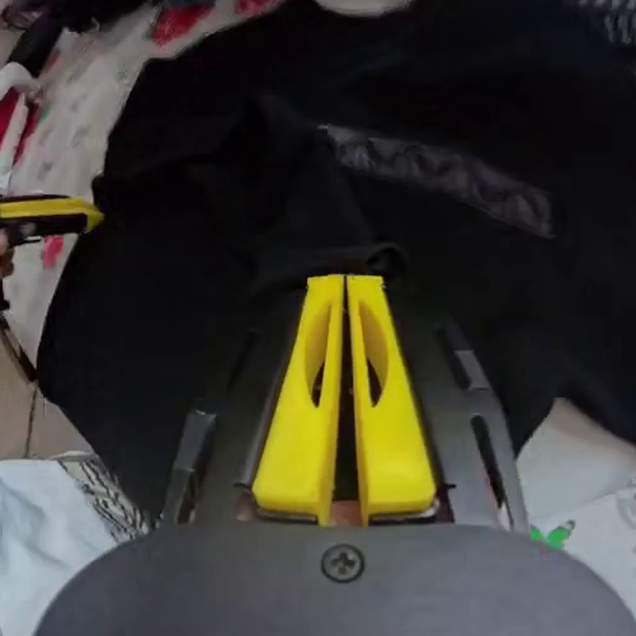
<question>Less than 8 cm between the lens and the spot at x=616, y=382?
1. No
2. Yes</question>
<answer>1</answer>
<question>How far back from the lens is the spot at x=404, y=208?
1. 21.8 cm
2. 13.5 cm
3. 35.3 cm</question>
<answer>1</answer>
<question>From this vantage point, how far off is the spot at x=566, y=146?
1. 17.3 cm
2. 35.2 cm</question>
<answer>1</answer>
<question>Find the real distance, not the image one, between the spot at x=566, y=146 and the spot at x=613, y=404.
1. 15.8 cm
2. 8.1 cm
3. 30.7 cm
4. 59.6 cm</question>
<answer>1</answer>
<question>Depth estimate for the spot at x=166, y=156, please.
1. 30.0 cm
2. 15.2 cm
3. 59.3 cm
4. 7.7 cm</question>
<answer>1</answer>
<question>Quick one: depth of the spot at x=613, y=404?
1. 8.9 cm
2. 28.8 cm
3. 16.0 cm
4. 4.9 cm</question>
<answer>3</answer>
